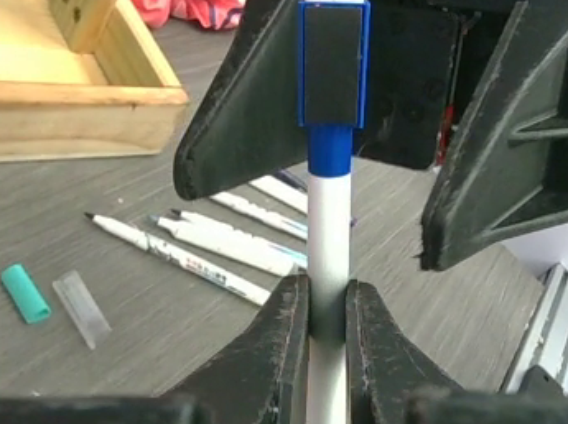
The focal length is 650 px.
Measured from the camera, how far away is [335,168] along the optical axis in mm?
128

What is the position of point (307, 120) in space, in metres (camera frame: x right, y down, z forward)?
(0.004, -0.017, 0.121)

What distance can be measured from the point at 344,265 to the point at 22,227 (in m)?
0.282

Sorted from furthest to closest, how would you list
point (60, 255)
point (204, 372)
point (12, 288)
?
point (60, 255) > point (12, 288) > point (204, 372)

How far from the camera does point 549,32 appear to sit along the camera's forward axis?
0.137 metres

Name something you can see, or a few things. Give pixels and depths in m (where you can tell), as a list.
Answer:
- teal cap [27,293]: 0.339 m
- thin white marker [328,268]: 0.140 m
- clear cap [81,311]

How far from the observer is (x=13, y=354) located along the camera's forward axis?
1.064 feet

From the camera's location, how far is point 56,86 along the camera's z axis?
38.0 centimetres

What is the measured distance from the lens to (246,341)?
104 millimetres

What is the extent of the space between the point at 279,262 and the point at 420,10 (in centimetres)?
28.6

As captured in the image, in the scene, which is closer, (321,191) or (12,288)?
(321,191)

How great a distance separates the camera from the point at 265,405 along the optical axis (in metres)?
0.080

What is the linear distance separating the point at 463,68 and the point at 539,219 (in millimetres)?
63

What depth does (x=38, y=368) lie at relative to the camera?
12.83 inches

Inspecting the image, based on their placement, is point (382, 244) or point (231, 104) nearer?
point (231, 104)

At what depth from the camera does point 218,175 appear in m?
0.162

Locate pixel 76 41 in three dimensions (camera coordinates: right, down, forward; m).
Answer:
(-0.150, -0.123, 0.480)

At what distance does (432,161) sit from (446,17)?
0.044 m
